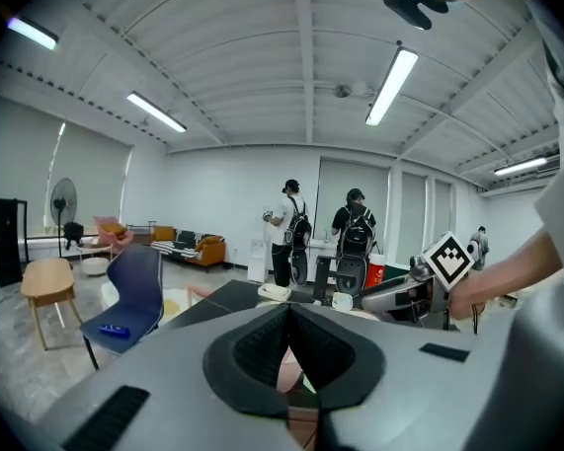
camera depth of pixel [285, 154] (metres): 3.00
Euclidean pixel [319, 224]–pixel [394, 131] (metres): 2.28
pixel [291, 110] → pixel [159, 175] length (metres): 3.69
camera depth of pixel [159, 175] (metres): 3.31
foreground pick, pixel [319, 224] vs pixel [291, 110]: pixel [291, 110]
